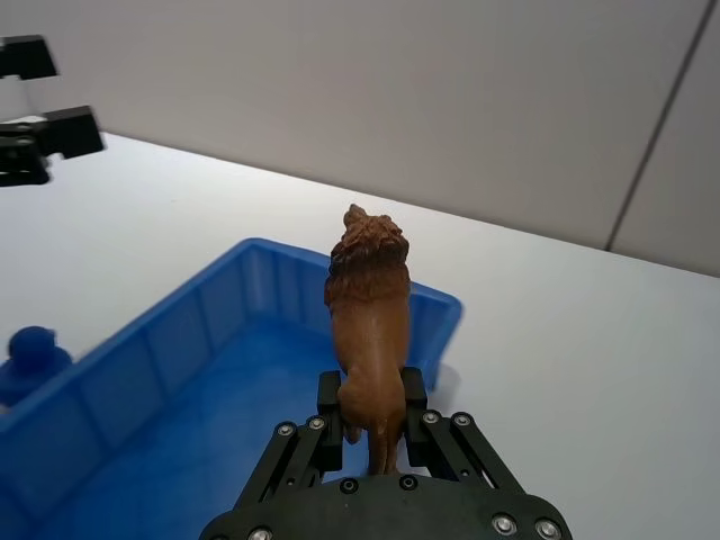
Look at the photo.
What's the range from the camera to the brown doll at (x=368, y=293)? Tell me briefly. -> The distance between the lens and the brown doll at (x=368, y=293) is 16.3 cm.
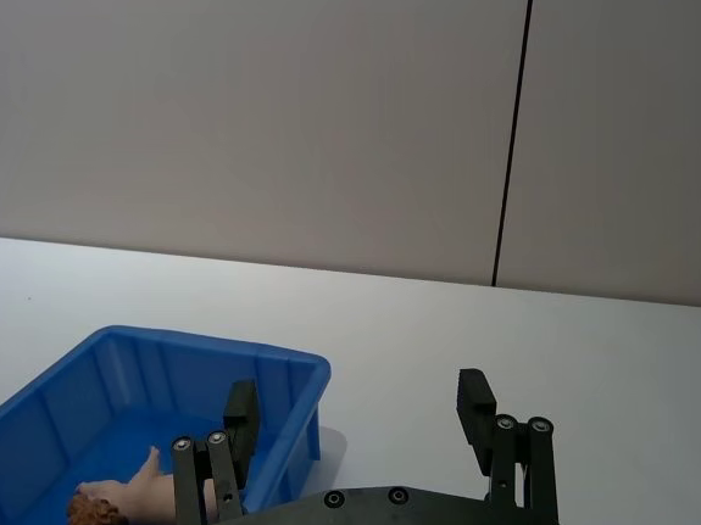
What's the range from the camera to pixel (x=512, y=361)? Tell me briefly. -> The distance between the lens and pixel (x=512, y=361) is 42.5 cm.
